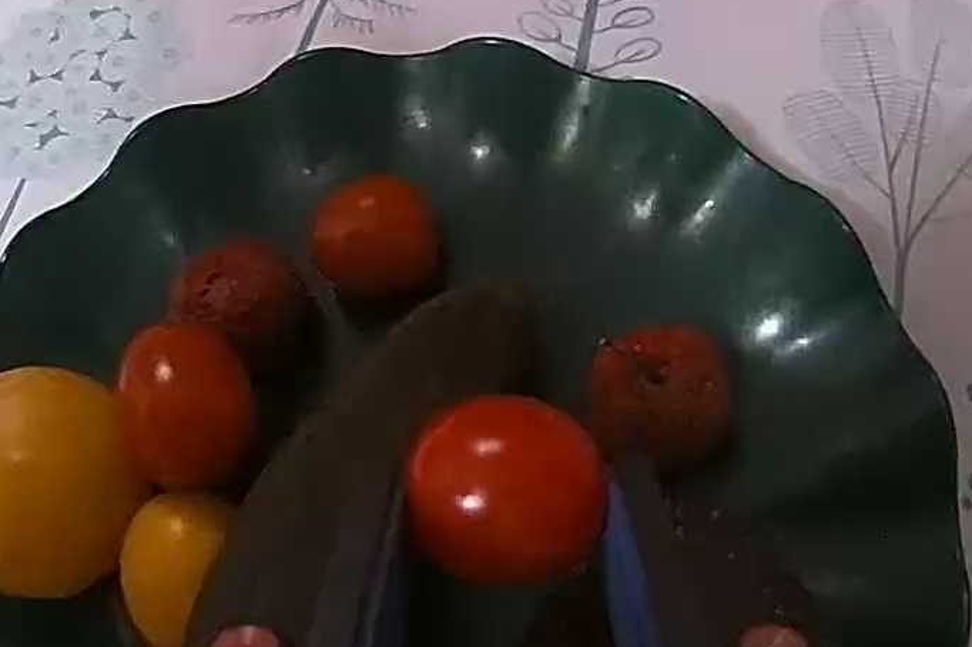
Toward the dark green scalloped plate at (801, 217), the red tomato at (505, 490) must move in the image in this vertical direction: up.
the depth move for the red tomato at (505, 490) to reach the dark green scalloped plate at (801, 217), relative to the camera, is farther
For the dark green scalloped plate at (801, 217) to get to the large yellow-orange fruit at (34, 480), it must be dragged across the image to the left.
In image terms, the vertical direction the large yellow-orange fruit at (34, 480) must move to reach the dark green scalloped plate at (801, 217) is up.
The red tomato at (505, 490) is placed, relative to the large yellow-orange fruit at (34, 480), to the right in this shot.
